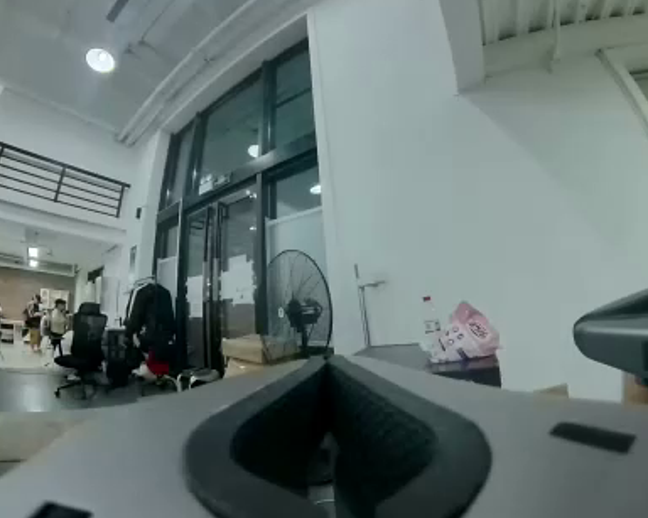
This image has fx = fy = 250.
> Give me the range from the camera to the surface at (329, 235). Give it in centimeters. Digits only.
181.4
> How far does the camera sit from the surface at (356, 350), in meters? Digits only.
1.573
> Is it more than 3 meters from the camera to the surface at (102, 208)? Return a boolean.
true
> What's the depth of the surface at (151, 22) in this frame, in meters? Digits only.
2.385
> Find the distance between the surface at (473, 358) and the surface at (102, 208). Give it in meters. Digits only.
5.755
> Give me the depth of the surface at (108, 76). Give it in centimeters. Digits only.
301.6
